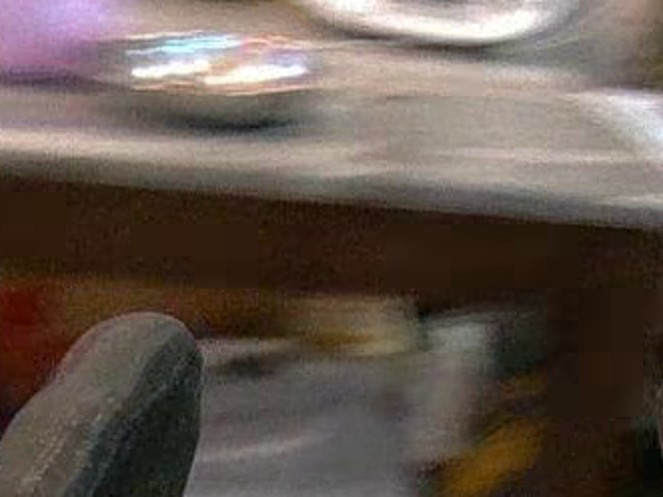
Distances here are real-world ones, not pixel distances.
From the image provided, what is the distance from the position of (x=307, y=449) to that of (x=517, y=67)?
1.543 feet

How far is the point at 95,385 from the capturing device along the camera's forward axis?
0.259 ft

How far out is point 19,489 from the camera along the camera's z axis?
0.06 metres

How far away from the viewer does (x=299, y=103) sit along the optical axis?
0.51 m

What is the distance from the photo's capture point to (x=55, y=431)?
0.234 ft

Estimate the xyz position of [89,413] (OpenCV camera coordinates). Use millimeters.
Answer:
(-22, 15, 74)

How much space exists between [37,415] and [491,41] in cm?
78.8

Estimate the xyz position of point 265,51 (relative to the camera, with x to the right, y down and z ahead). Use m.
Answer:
(-0.046, -0.139, 0.598)

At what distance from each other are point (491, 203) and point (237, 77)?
21.1 cm

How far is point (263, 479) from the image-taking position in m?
0.88

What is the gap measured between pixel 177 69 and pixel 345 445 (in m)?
0.51

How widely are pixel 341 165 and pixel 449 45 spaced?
396 mm

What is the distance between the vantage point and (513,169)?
501 mm

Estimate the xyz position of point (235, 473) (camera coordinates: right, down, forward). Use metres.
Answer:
(-0.104, 0.246, 0.879)

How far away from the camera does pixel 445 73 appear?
0.75 meters

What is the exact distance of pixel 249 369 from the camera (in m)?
1.01

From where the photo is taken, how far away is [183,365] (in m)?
0.09
